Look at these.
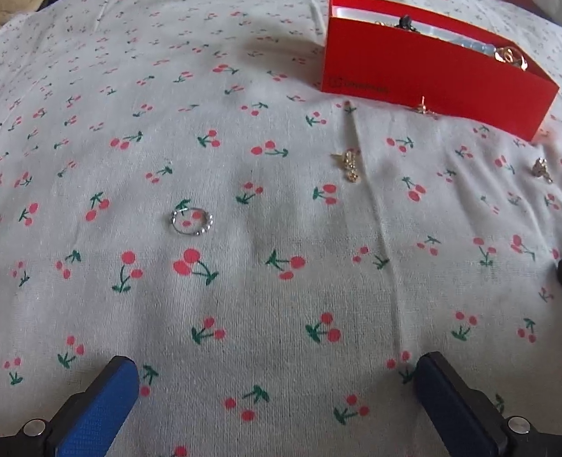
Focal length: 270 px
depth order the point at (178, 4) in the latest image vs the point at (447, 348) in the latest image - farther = point at (178, 4) in the latest image
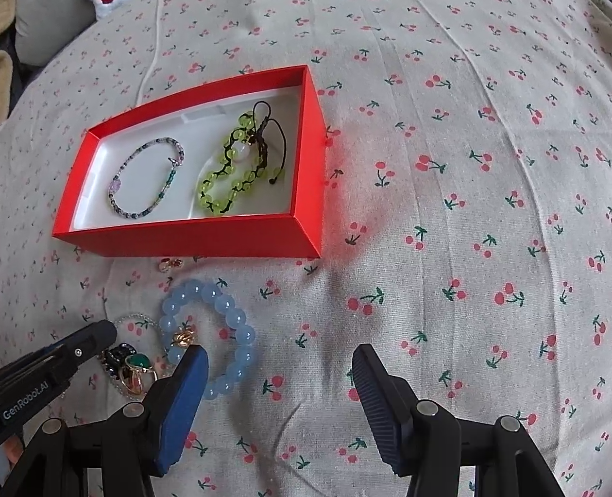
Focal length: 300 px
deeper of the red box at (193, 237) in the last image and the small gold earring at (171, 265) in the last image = small gold earring
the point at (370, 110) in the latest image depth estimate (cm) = 18.6
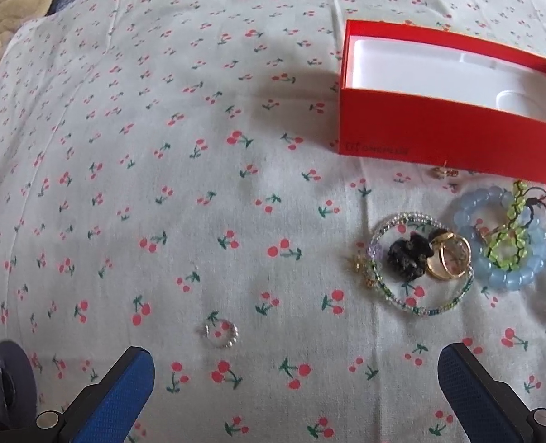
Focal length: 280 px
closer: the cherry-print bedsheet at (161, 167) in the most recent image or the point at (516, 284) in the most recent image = point at (516, 284) in the most recent image
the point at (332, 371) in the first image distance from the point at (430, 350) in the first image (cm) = 3.7
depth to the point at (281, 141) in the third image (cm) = 22.7
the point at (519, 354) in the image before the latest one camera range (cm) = 12.2
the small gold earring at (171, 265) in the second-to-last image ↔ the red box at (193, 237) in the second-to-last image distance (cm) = 5.6
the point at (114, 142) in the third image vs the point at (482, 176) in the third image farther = point at (114, 142) in the third image
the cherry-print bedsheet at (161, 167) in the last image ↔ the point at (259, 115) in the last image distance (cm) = 8.1
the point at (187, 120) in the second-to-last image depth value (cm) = 17.3
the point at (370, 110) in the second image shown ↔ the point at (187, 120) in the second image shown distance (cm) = 12.3
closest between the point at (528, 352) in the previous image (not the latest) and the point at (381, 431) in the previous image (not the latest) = point at (381, 431) in the previous image (not the latest)
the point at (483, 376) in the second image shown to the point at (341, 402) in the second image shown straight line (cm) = 7.7
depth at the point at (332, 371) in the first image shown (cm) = 9.8
